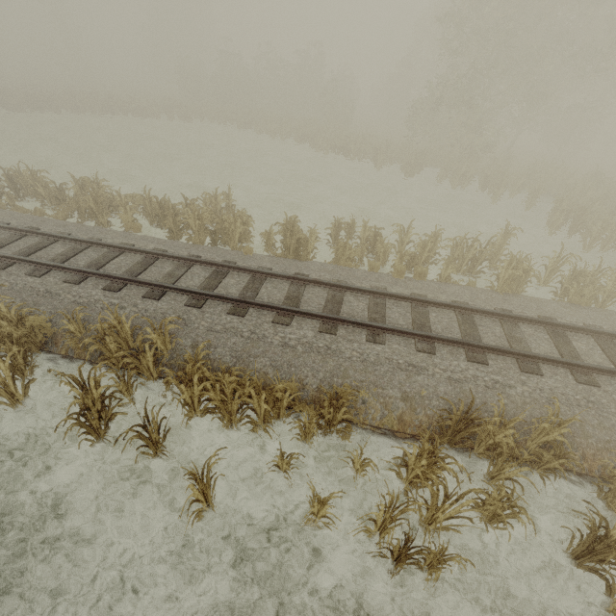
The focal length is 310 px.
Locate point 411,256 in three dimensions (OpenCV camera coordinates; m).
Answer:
(3.89, -1.94, 11.59)

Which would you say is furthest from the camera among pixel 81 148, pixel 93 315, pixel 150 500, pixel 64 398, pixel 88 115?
pixel 88 115

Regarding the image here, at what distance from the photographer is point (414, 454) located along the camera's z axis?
5.28 metres

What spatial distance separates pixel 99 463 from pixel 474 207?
69.5 feet

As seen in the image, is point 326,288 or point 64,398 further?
point 326,288

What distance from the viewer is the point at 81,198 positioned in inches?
547

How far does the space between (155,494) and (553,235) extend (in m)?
20.3

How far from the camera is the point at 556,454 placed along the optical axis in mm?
5684

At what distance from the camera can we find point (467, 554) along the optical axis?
5.31 m

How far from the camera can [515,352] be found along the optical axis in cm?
749

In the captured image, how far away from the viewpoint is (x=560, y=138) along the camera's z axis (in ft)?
91.4

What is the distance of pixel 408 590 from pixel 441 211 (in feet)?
58.2

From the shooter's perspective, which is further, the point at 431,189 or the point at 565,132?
the point at 565,132

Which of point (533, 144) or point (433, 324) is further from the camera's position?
point (533, 144)

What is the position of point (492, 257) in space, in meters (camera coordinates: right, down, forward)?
(7.47, -2.05, 12.48)

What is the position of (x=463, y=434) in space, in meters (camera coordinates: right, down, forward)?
(3.00, 2.45, 5.95)

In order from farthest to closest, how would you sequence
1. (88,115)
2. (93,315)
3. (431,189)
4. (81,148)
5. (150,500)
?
1. (88,115)
2. (81,148)
3. (431,189)
4. (93,315)
5. (150,500)

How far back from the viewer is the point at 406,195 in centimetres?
1978

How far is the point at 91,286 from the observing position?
28.4 ft

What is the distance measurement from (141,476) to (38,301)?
5.75 metres
